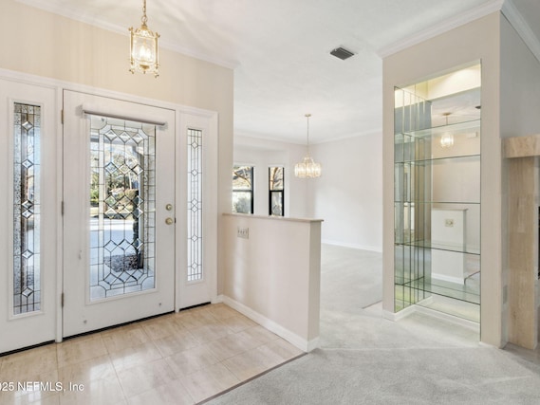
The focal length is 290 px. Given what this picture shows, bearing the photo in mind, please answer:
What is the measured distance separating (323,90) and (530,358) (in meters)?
3.81

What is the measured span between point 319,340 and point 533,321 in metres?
1.82

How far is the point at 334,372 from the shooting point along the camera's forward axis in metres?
2.06

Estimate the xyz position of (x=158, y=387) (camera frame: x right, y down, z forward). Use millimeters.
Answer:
(-745, 1239, 1949)

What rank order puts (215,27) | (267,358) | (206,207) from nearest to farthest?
(267,358) → (215,27) → (206,207)

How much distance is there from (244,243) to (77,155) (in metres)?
1.77

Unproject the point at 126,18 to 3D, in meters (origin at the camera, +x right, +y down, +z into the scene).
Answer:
(-1.30, -1.68, 2.67)

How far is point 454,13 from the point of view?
95.6 inches

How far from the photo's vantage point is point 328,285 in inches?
166

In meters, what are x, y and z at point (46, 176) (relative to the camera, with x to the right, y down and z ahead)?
(-1.89, -0.22, 2.52)

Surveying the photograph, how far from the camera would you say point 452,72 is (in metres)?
2.62

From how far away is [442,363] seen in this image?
2143mm

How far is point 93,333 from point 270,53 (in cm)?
335

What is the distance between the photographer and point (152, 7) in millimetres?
2475

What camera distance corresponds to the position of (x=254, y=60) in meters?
3.38

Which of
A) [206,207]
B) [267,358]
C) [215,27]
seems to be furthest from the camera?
[206,207]

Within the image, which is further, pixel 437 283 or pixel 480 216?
pixel 437 283

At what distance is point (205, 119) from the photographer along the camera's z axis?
11.0ft

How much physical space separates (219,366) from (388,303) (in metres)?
1.86

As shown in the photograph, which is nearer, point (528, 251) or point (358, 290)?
point (528, 251)

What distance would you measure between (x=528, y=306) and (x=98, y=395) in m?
3.36

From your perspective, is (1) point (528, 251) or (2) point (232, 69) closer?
(1) point (528, 251)

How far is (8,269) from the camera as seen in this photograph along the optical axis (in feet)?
7.85
